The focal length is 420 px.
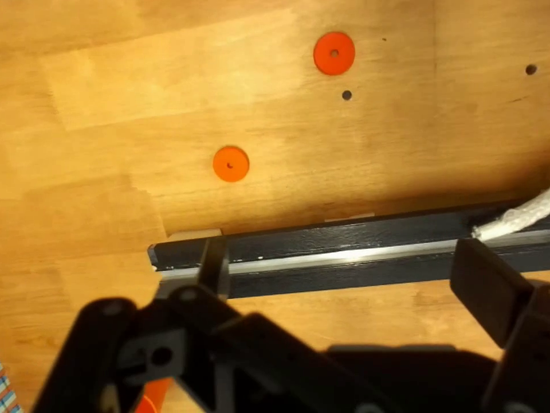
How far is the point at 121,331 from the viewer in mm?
97

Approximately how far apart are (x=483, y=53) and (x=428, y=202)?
14.5 cm

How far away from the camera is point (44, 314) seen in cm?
55.0

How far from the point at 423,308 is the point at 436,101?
0.228 m

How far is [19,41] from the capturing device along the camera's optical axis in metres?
0.428

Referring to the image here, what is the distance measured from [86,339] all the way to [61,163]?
43.2 cm

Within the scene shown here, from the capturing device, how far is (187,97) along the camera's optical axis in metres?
0.426

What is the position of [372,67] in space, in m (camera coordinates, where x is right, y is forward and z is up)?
(0.090, 0.395, 0.129)

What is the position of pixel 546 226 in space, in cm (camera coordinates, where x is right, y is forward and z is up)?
(23.6, 37.1, -1.7)

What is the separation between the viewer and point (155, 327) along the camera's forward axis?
0.109 m

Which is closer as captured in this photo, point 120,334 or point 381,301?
point 120,334

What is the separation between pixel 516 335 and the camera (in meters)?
0.092

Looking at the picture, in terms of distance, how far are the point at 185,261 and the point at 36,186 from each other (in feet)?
0.690

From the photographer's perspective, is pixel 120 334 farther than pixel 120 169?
No

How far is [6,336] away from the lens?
573 millimetres

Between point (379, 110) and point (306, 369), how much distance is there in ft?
1.186

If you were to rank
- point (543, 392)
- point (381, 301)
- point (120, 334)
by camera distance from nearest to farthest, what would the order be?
point (543, 392) < point (120, 334) < point (381, 301)

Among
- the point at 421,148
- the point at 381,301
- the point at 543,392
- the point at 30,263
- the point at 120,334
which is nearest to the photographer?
the point at 543,392

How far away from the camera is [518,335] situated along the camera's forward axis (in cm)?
9.2

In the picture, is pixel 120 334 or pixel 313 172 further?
pixel 313 172

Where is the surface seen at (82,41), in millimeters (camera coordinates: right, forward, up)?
(-194, 420, 166)

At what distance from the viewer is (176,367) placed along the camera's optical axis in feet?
0.375

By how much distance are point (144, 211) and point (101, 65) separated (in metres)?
0.161
